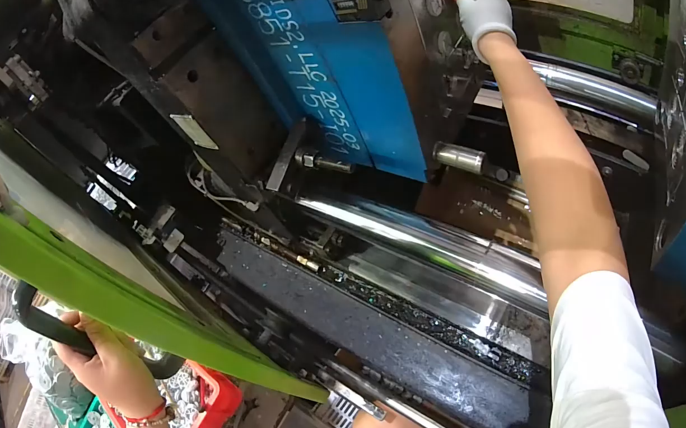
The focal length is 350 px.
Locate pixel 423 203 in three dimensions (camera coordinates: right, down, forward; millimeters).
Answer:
(210, -29, 891)

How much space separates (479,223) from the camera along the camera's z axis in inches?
32.74

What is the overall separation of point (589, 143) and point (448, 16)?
1.512 ft

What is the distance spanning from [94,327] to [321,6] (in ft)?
1.174

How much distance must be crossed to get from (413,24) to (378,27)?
0.061m

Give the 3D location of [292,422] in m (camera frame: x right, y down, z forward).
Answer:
(-0.156, 0.703, 1.004)

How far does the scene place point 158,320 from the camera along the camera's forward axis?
22.4 centimetres

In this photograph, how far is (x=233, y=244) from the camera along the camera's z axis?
75.5cm

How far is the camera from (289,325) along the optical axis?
0.491 meters

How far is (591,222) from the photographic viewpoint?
234mm

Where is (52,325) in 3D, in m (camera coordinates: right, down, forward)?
(-0.224, 0.082, 0.186)

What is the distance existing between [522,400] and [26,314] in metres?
0.584

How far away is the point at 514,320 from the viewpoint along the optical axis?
45.1 cm

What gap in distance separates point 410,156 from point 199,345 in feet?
1.075

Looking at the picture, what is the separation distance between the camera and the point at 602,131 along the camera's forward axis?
557mm

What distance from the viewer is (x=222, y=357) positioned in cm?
28.6

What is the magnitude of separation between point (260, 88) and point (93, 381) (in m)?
0.389

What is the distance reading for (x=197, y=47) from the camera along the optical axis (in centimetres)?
34.7
